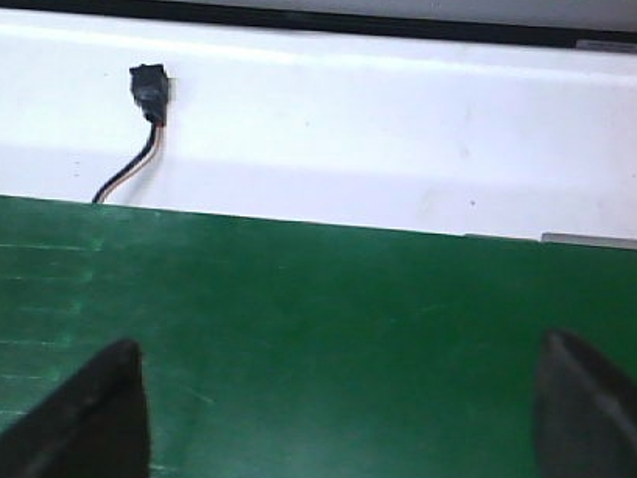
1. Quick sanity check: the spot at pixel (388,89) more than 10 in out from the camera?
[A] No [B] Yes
B
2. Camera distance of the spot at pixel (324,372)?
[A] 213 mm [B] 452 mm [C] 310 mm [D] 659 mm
C
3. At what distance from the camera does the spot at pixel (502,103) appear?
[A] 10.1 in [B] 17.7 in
B
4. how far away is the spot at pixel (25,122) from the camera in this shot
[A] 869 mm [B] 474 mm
B
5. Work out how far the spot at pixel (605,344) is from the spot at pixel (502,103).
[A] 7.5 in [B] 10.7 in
A
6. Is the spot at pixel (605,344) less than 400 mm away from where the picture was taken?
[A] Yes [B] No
A
